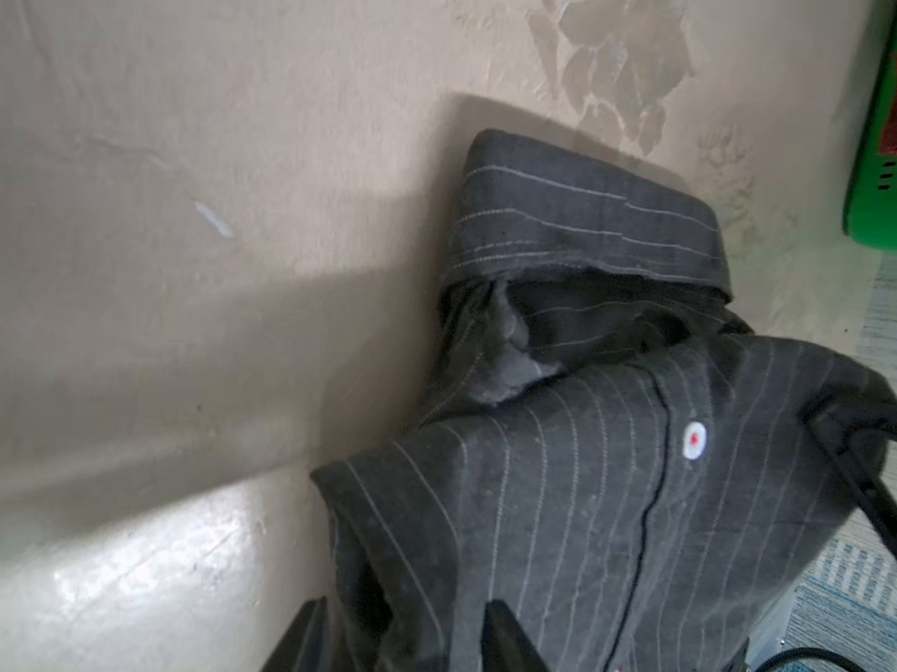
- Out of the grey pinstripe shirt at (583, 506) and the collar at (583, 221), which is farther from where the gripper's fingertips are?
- the collar
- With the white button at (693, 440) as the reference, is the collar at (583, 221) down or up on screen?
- up
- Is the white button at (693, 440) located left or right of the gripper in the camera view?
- right
